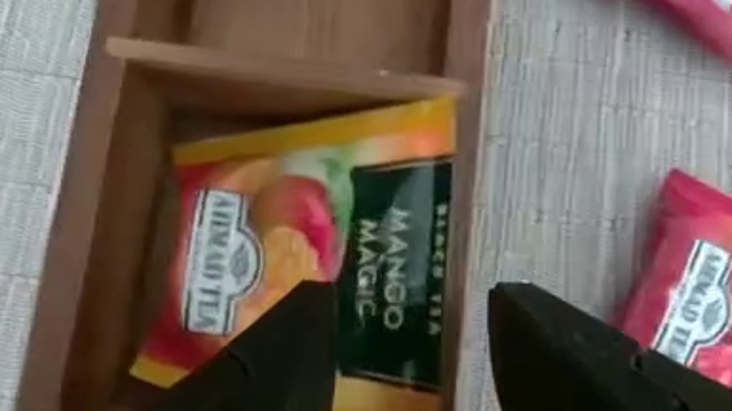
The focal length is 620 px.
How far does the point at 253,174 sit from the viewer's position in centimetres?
13.4

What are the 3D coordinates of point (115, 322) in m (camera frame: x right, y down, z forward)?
(-0.053, 0.025, 0.130)

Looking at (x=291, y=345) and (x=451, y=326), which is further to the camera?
(x=451, y=326)

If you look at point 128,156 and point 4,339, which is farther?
point 4,339

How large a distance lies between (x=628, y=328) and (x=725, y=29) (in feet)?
0.281

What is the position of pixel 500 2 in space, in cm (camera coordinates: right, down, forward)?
(3.8, -5.8, 17.4)

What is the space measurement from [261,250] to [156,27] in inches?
2.29

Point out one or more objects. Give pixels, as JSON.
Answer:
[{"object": "orange-yellow mango sachet", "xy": [310, 273]}]

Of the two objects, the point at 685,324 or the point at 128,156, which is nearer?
the point at 128,156

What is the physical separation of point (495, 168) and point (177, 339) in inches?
3.61

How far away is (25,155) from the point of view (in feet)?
0.538

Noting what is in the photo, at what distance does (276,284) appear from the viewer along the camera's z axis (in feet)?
0.419

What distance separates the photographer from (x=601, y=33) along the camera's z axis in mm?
174

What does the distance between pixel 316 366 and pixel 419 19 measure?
11.2 cm

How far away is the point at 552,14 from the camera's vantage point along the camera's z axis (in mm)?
174

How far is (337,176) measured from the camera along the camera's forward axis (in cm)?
12.8

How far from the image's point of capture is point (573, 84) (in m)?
0.171

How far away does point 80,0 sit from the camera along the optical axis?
17.2cm
